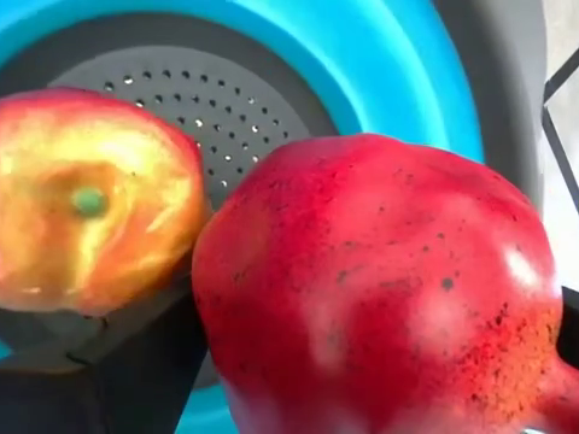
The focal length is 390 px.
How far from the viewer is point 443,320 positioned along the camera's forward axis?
0.060 meters

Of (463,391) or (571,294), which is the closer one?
(463,391)

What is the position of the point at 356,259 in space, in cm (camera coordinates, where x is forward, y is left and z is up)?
(6.5, -1.1, -0.7)

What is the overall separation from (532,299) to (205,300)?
0.201 feet

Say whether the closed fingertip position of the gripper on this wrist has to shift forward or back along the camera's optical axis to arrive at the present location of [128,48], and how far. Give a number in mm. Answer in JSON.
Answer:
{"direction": "forward", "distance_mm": 37}

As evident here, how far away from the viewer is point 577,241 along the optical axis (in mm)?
1887

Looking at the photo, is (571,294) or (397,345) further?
(571,294)

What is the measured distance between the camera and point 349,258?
0.065m

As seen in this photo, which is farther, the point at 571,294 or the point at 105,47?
the point at 105,47

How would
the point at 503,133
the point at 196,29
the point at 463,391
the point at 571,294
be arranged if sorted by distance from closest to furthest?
the point at 463,391 → the point at 571,294 → the point at 503,133 → the point at 196,29

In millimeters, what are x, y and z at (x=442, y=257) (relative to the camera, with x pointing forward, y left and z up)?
(63, -25, -7)

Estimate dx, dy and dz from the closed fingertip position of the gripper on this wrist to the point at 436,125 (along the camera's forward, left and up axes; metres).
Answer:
(0.027, -0.030, 0.051)

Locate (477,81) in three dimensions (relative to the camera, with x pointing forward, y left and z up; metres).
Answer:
(0.122, -0.061, 0.044)

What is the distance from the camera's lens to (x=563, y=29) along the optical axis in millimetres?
1704

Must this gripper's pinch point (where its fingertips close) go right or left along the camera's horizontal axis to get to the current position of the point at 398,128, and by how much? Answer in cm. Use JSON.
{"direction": "right", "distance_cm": 1.9}

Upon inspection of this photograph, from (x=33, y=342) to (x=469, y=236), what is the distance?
14.4cm

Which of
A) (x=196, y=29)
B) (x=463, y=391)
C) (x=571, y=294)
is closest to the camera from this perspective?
(x=463, y=391)

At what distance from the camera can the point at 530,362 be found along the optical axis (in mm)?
63

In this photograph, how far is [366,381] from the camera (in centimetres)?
6.2

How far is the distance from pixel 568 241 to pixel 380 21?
7.320ft

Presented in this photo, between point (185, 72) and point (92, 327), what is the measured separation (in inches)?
4.26

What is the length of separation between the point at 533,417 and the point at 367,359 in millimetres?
33

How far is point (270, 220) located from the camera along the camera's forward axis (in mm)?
72

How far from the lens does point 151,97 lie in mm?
149

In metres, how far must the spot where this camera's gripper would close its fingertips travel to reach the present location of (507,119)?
0.074

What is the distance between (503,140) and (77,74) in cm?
14.6

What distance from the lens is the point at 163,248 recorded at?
3.82 inches
